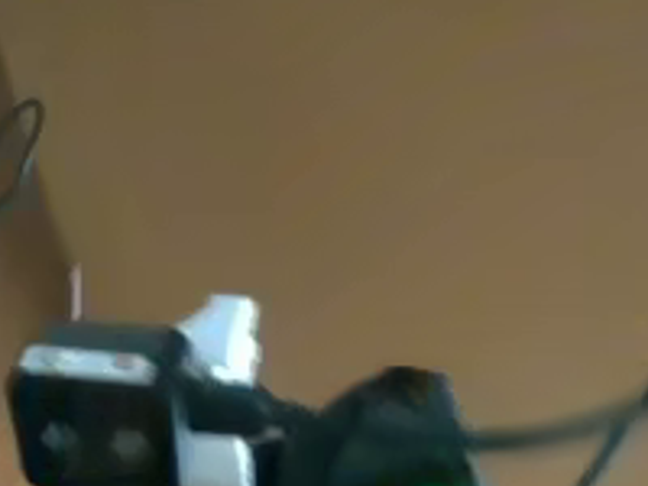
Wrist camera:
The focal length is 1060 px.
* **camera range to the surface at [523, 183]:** 97.1 cm
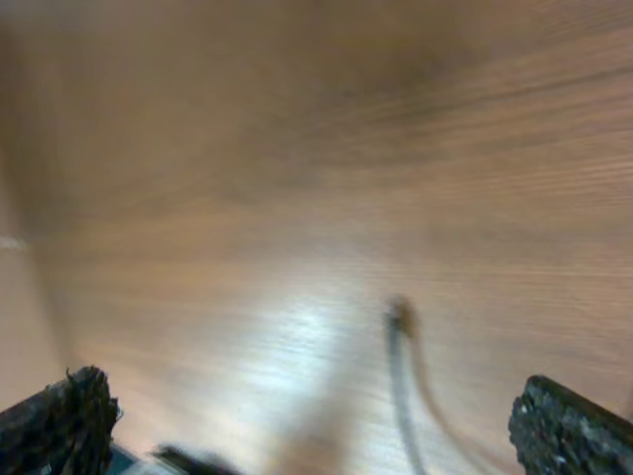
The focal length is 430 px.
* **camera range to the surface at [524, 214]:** 21.2 cm
